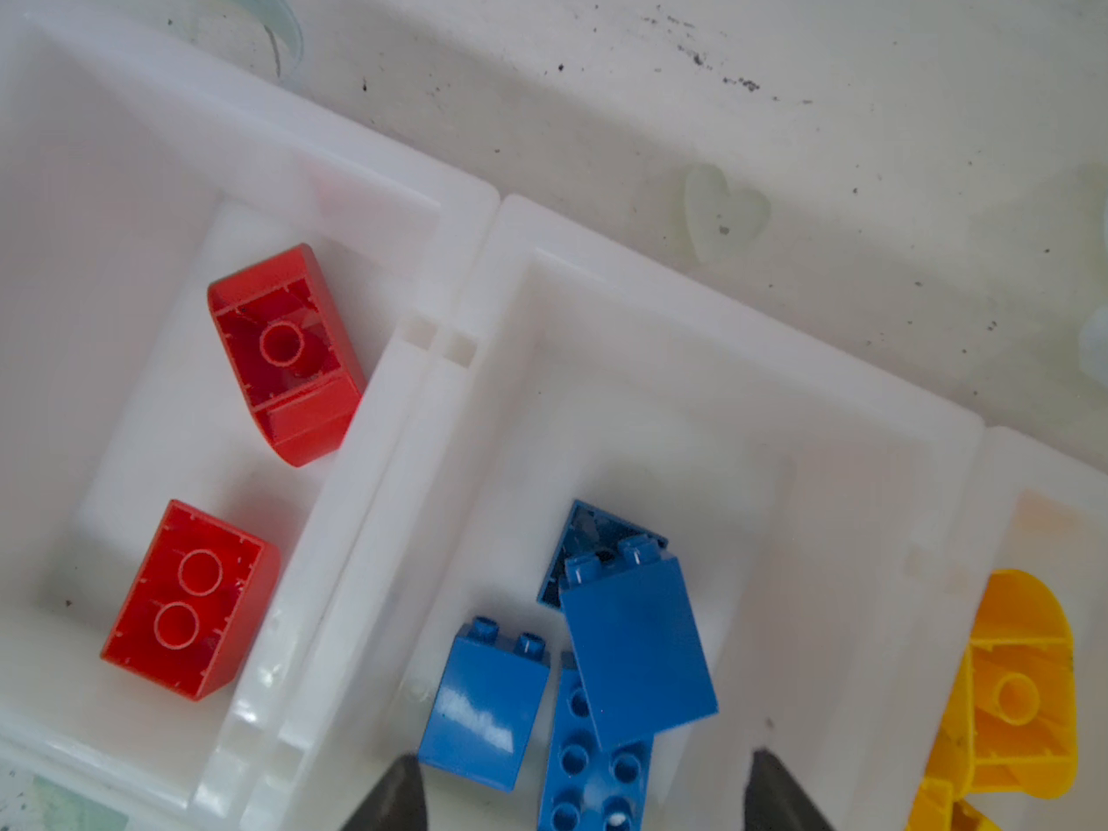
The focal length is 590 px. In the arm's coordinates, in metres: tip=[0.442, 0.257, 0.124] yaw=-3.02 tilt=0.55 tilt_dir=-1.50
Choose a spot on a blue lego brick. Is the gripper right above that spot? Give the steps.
Blue lego brick: at (493, 684)
Where the gripper would land: (582, 677)
Gap right in the image ~ -0.027 m
Gap up in the image ~ -0.012 m
Image right, in the arm's axes = (cos(yaw), sin(yaw)) = (cos(-3.02), sin(-3.02)) = (-0.993, -0.121)
Image up, in the arm's axes = (-sin(yaw), cos(yaw)) = (0.121, -0.993)
Move = gap right * image right + gap up * image up = -0.027 * (-0.993, -0.121) + (-0.012) * (0.121, -0.993) = (0.025, 0.015) m
Target = tip + move = (0.442, 0.257) + (0.025, 0.015) = (0.467, 0.272) m
Length of the move = sqrt(0.025**2 + 0.015**2) = 0.029 m
Lined up (within 0.02 m)? 0.029 >= 0.02, so no
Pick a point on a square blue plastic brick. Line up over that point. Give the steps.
Square blue plastic brick: at (633, 632)
Where the gripper would land: (582, 677)
Gap right in the image ~ 0.012 m
Gap up in the image ~ 0.011 m
Image right, in the arm's axes = (cos(yaw), sin(yaw)) = (cos(-3.02), sin(-3.02)) = (-0.993, -0.121)
Image up, in the arm's axes = (-sin(yaw), cos(yaw)) = (0.121, -0.993)
Move = gap right * image right + gap up * image up = 0.012 * (-0.993, -0.121) + 0.011 * (0.121, -0.993) = (-0.011, -0.012) m
Target = tip + move = (0.442, 0.257) + (-0.011, -0.012) = (0.431, 0.245) m
Length of the move = sqrt((-0.011)**2 + (-0.012)**2) = 0.016 m
Lined up before the move (within 0.02 m)? 0.016 < 0.02, so yes
